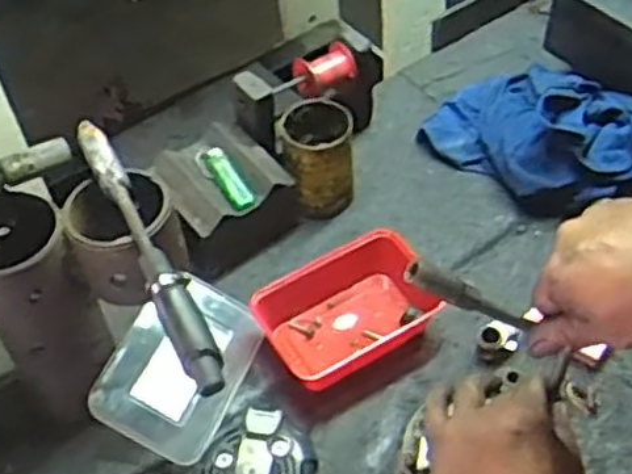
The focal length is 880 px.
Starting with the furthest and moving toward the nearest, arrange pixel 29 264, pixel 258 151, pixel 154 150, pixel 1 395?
pixel 154 150 → pixel 258 151 → pixel 1 395 → pixel 29 264

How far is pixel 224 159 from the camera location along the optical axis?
0.947m

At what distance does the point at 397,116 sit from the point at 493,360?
37.4cm

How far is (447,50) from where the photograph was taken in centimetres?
119.4

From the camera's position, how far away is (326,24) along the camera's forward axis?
166.0cm

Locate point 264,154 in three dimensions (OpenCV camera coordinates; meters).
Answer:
(-0.056, -0.091, 0.962)

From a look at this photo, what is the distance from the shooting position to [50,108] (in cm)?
158.6

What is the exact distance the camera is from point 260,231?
0.974 metres

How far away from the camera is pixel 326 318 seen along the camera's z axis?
0.917m

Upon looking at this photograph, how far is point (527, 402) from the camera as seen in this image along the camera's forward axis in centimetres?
62.8

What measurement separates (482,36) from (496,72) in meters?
0.059

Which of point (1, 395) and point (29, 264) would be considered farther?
point (1, 395)

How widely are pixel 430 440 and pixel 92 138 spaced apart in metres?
0.368

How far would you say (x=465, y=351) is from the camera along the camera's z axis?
0.873 metres

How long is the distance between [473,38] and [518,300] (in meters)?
0.438

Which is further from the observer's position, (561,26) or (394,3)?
(394,3)

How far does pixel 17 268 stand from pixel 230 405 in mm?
260

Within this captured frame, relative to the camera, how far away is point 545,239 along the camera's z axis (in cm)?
97.3

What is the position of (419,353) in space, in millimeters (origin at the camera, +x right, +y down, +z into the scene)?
(104, 117, 879)

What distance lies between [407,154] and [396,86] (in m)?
0.132

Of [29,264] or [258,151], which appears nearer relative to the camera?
[29,264]

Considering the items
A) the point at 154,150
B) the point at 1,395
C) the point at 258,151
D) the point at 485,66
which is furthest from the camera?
the point at 154,150

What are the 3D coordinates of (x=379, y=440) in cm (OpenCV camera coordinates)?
(6.0, 19.3, 83.0)
